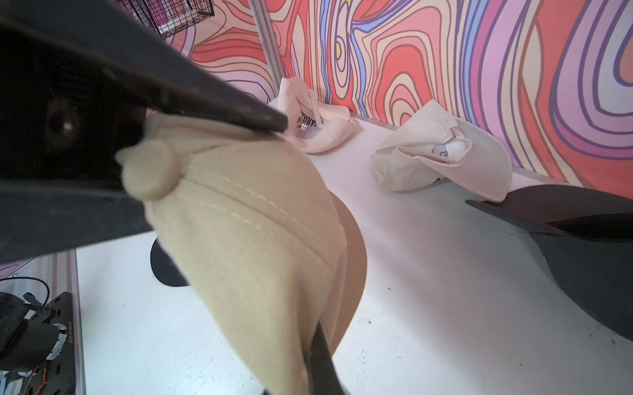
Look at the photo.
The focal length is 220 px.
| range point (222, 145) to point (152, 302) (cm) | 44.7 |
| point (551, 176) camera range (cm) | 37.8 |
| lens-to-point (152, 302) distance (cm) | 39.4 |
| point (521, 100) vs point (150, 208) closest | point (150, 208) |
